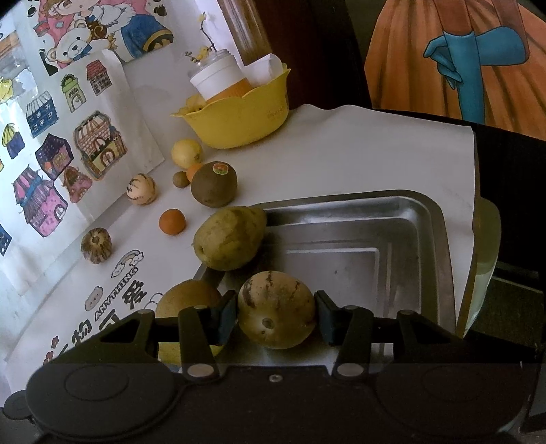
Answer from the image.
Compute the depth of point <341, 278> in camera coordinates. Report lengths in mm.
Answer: 178mm.
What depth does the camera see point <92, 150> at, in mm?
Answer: 319mm.
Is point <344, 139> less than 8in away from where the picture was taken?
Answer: Nope.
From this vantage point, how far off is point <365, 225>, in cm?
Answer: 20.1cm.
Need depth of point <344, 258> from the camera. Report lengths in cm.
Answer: 18.8cm.
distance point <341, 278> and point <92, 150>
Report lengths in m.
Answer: 0.411m.
